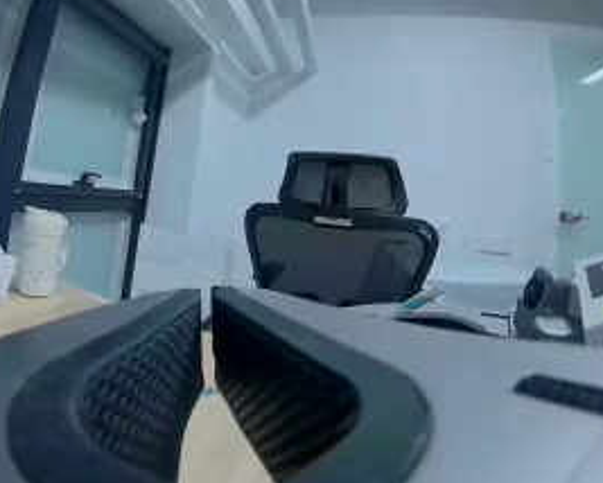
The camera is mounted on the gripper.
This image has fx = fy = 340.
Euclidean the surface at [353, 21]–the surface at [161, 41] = 5.5 ft.
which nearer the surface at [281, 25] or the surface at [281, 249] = The surface at [281, 249].
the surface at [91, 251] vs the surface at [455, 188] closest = The surface at [91, 251].
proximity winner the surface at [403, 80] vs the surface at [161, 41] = The surface at [161, 41].
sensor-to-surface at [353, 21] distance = 7.9 ft.
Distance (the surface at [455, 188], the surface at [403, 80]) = 2.9 ft.
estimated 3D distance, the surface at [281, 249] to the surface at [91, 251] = 3.3 ft.
